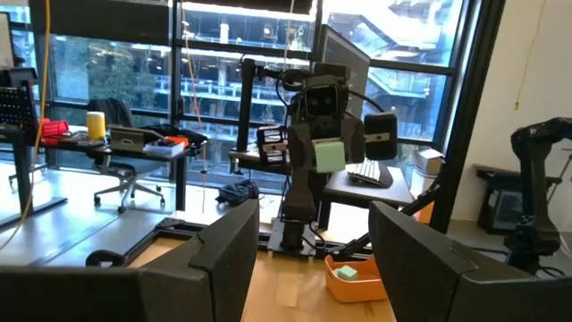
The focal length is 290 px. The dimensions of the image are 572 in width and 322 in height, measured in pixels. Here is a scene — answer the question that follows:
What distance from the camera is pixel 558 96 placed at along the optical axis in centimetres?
277.8

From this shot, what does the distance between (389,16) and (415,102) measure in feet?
3.442

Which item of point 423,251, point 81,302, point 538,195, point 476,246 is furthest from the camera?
point 476,246

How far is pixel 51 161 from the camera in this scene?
3.693 metres

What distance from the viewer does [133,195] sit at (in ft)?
10.192

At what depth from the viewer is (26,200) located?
2.520 metres

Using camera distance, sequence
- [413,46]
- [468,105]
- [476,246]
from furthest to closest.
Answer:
[413,46] → [476,246] → [468,105]

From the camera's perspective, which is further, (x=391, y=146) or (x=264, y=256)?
(x=264, y=256)

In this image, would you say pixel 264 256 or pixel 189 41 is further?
pixel 189 41

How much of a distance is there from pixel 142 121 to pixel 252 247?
401.5 centimetres

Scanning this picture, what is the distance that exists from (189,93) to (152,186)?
122.2cm

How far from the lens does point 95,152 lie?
6.637ft

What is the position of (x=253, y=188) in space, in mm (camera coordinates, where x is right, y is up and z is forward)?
(-406, -280, 3320)

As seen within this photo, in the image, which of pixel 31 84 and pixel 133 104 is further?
pixel 133 104

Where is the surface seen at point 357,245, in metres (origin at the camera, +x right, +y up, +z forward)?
(0.179, -0.214, 0.757)

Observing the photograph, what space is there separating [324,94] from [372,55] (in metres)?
3.375

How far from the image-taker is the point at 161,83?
3577 millimetres

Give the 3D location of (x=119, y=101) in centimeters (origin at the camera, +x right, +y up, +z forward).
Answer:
(-182.3, 67.0, 308.5)

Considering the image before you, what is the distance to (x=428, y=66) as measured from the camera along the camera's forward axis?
3403mm

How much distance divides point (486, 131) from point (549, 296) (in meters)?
3.502

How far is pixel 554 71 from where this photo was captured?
273.4 centimetres

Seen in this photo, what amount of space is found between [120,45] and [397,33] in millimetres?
3356

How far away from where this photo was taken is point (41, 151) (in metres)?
3.632
